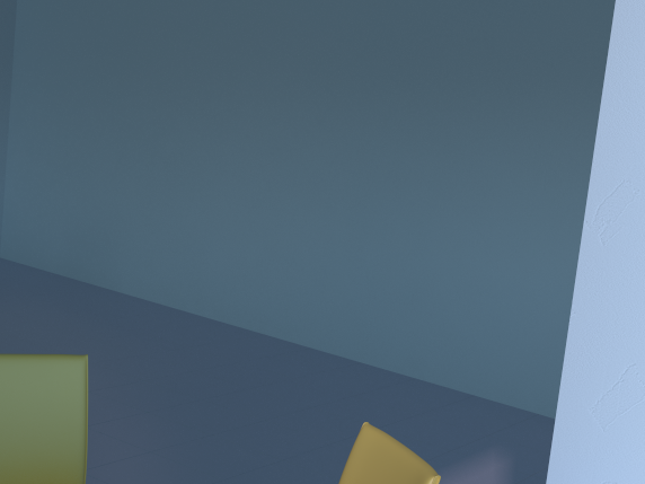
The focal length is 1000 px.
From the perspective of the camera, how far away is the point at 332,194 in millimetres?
5970

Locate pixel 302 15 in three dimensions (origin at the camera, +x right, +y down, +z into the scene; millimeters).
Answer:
(-119, -1394, 6199)

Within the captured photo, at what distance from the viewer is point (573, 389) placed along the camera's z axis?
162cm

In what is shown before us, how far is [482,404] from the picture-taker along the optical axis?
5200 mm

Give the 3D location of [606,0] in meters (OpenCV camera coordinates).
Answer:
(1.45, -1.23, 5.07)

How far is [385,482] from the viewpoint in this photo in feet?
6.91

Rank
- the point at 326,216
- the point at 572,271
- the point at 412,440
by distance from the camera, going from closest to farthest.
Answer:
1. the point at 412,440
2. the point at 572,271
3. the point at 326,216

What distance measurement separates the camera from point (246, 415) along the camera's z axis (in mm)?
4583

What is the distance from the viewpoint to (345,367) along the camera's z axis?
225 inches

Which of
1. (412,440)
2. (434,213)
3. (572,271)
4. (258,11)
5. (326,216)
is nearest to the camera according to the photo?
(412,440)

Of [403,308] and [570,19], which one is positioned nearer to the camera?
[570,19]

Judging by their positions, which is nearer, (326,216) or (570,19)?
(570,19)

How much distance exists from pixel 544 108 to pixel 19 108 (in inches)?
176

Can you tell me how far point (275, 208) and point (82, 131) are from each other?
1982 millimetres

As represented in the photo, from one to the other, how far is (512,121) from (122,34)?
315 centimetres

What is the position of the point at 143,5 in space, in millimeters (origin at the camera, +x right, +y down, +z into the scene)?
(-1231, -1635, 7017)

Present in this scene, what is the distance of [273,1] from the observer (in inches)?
250

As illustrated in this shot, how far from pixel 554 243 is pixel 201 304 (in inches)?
102

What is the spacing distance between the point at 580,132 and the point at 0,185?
192 inches

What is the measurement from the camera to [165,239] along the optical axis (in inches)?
272

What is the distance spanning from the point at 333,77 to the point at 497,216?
1.41 m

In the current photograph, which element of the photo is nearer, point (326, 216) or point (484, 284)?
point (484, 284)

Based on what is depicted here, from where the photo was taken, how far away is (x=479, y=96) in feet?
17.8
